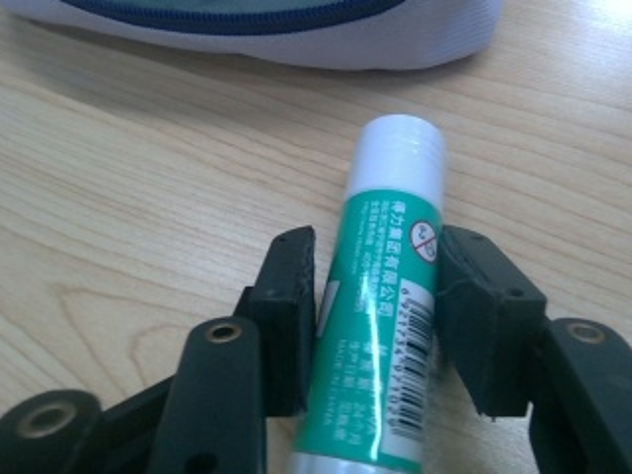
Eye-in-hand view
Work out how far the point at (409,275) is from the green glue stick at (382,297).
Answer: ~0.8 centimeters
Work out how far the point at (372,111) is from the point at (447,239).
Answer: ~7.6 centimeters
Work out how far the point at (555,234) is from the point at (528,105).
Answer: ~5.3 centimeters
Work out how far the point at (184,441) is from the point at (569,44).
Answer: ~18.5 centimeters
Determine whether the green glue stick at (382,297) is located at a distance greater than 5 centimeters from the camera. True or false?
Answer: True
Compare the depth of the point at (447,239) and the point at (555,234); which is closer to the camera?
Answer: The point at (447,239)
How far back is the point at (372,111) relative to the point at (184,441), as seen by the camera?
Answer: ~10.1 centimeters
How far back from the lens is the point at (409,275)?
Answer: ~8.3 centimeters
